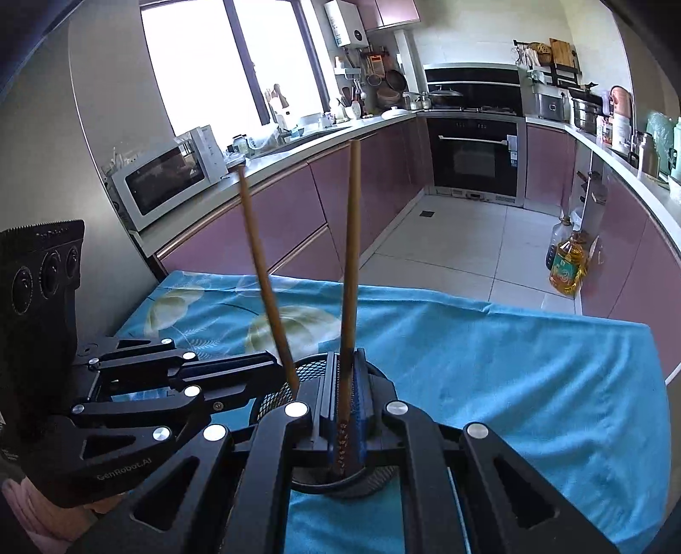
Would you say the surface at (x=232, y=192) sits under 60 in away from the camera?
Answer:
Yep
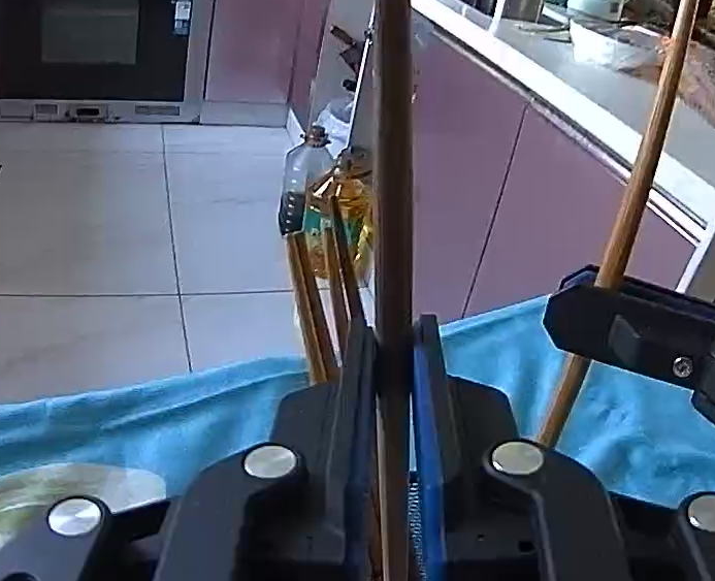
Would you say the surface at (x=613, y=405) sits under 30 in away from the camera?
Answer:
Yep
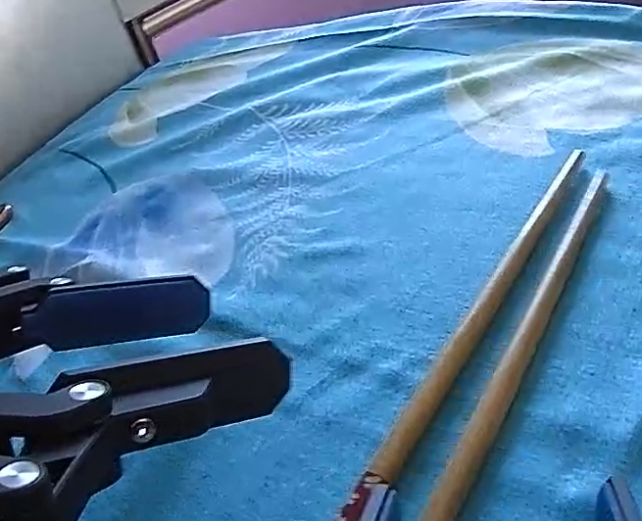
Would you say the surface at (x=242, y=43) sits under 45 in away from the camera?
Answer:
Yep
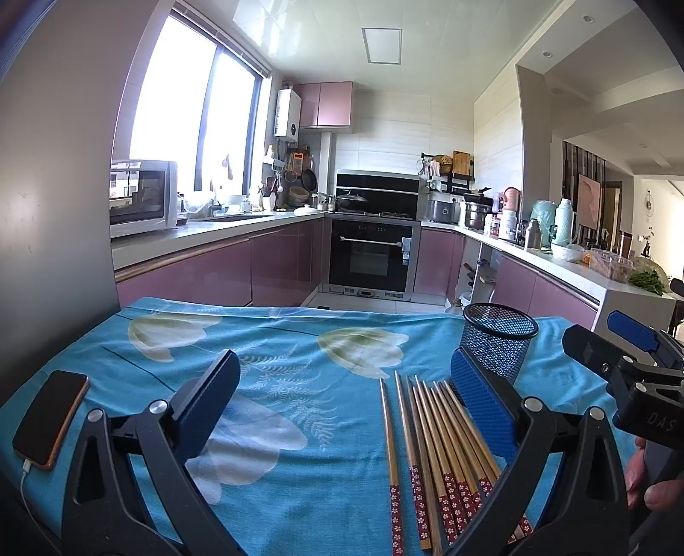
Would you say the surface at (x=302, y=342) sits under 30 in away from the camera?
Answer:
Yep
